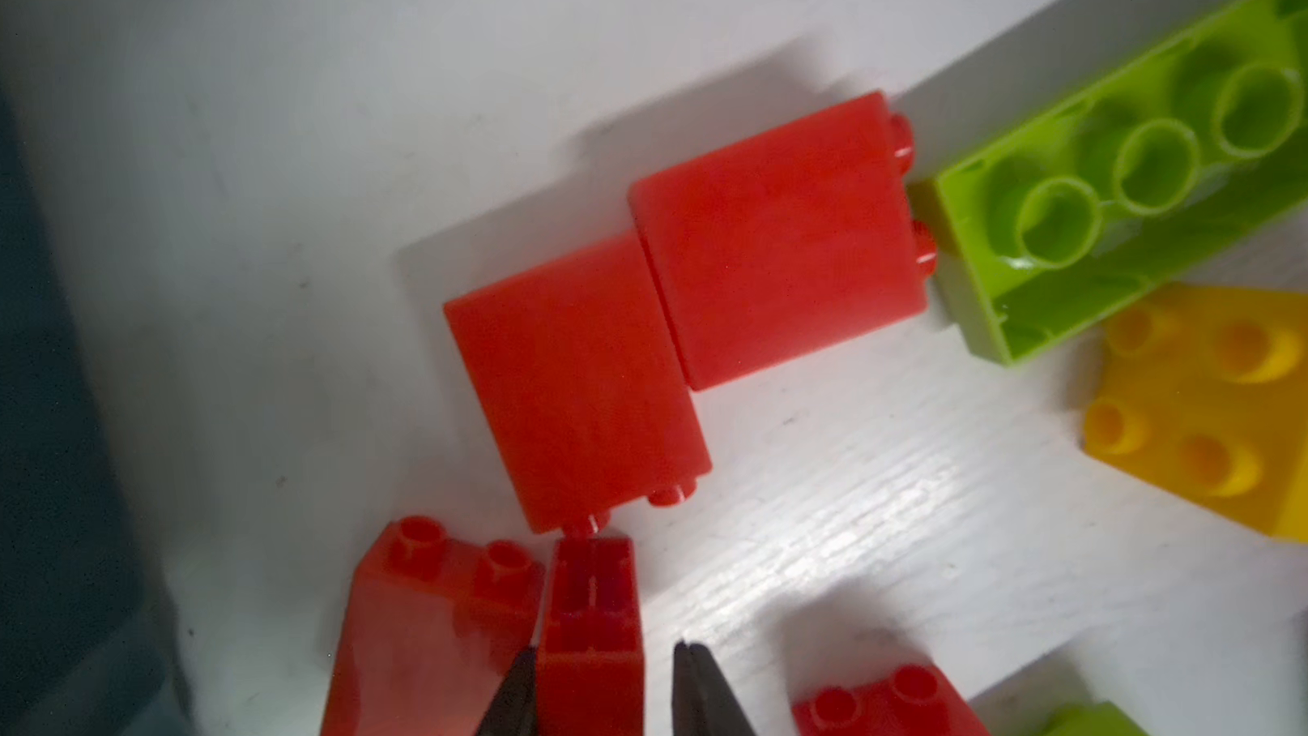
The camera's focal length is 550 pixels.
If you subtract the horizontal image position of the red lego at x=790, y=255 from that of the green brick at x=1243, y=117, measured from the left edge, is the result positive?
yes
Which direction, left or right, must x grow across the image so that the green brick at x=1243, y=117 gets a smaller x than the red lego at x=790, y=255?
left
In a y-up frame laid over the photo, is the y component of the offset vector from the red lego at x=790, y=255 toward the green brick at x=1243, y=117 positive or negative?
positive
